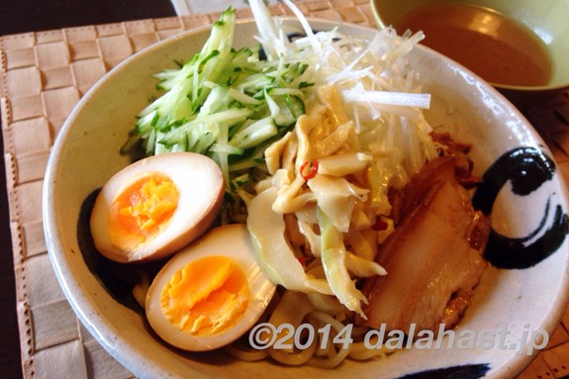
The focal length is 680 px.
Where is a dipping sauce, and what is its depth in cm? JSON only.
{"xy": [482, 42], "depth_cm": 40.3}
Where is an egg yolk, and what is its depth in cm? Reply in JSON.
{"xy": [206, 296], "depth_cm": 25.2}
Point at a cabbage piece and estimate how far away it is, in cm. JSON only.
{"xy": [277, 247], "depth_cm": 26.0}
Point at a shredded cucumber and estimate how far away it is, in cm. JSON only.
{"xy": [224, 106], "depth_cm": 28.6}
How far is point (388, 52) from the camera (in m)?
0.322
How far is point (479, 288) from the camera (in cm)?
28.7
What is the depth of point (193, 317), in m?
0.251
